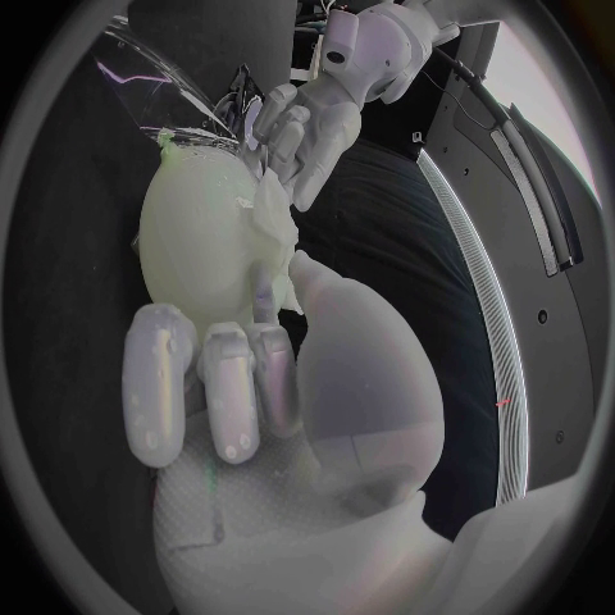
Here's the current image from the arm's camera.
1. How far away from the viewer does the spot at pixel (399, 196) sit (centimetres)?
Estimated at 128.4 cm.
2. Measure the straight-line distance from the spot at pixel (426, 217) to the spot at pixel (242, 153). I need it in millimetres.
Somewhere around 1649 mm.
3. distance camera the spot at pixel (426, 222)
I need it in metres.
Somewhere near 1.224 m.
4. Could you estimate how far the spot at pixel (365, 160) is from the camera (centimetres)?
That's 145.4 cm.
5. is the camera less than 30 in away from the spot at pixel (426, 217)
no
